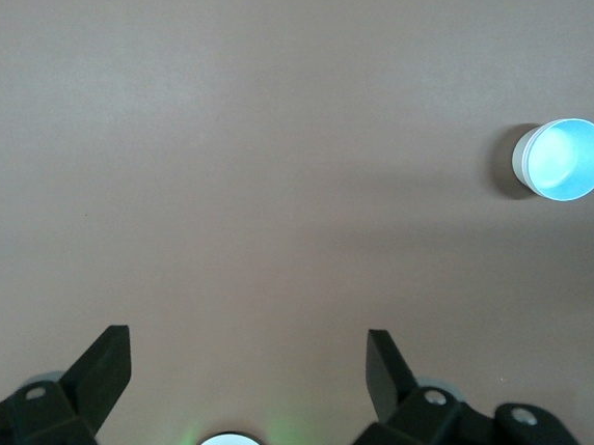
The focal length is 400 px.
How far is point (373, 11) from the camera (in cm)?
59.5
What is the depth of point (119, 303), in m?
0.661
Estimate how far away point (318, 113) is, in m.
0.617
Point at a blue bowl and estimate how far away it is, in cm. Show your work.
Location: (558, 157)
Endpoints: (558, 120), (558, 200)
Size in the image = 200 - 120 = 80 px
Physical size ≈ 12.1 cm
Depth = focal length · physical size / size in the image = 400 · 12.1 / 80 = 60.5 cm
